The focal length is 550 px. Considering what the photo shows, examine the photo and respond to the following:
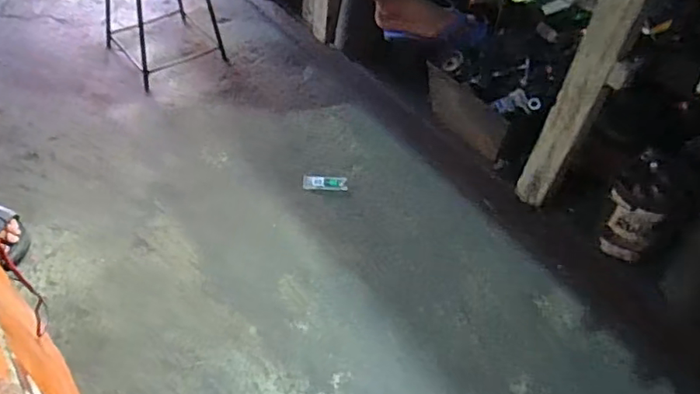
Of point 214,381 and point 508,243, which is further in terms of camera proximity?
point 508,243

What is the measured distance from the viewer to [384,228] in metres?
1.208

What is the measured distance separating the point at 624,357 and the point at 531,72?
0.590m

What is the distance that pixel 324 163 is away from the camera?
135.0 centimetres

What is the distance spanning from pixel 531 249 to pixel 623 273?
17.8cm

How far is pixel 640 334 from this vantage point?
1.052 m

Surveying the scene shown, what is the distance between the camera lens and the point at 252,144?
1.360 metres

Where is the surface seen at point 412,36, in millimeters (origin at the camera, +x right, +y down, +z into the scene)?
(155, -402, 1373)

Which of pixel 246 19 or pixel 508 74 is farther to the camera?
pixel 246 19

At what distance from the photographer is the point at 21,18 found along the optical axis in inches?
67.64

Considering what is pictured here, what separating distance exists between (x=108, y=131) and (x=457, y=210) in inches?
34.31

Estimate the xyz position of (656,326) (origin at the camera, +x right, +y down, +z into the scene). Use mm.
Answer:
(562, 237, 1048)

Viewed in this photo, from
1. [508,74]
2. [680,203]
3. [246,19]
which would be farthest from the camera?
[246,19]

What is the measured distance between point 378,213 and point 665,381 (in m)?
0.616

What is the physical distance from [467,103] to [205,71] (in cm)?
75.7

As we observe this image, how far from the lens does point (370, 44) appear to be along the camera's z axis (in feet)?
4.834

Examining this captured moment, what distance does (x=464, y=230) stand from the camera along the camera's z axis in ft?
3.984

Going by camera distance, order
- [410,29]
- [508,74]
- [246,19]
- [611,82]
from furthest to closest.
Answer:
1. [246,19]
2. [410,29]
3. [508,74]
4. [611,82]

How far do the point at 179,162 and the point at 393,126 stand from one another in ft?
1.781

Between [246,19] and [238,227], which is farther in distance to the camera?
[246,19]

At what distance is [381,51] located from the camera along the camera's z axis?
1.461 metres

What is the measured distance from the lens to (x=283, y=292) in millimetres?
1072

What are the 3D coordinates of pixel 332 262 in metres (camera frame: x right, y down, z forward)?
(-0.038, 0.133, 1.130)
